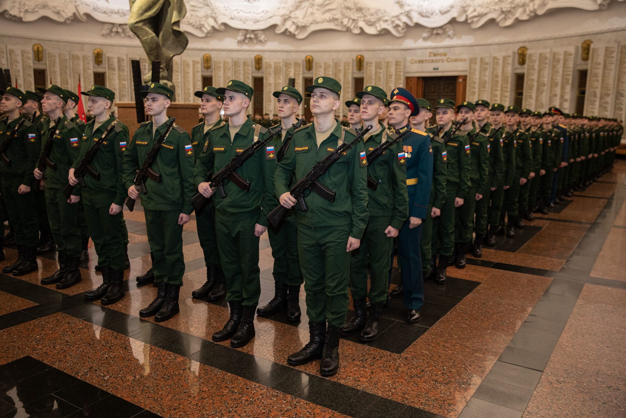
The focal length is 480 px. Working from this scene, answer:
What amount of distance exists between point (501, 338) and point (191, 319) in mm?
2550

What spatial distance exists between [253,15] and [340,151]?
70.2 feet

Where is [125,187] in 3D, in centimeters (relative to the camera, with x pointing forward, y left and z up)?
(431, 168, 19)

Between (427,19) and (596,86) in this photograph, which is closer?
(596,86)

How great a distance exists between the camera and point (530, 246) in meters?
6.86

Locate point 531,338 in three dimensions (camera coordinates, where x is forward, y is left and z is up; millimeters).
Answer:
(3801, -1734, -1026)

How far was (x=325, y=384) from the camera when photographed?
3.06m

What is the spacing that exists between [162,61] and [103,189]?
6.40 metres

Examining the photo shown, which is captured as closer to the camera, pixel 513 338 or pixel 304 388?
pixel 304 388

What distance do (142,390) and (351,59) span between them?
2110 centimetres

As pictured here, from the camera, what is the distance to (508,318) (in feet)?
13.8

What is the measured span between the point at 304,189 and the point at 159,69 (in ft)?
17.2

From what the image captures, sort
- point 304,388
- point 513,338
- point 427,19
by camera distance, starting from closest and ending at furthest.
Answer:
point 304,388 < point 513,338 < point 427,19

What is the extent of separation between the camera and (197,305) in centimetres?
445

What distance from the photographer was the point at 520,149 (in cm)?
772

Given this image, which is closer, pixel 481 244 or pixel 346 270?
pixel 346 270

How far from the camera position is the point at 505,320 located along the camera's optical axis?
163 inches

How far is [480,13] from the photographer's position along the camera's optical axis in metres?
19.2

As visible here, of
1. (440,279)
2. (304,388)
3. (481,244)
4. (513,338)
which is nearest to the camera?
(304,388)

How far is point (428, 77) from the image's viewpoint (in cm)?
2162

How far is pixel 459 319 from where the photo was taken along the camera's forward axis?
13.7ft

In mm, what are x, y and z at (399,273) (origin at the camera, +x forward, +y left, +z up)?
(5562, -1006, -746)

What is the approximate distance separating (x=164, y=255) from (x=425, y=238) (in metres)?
2.46
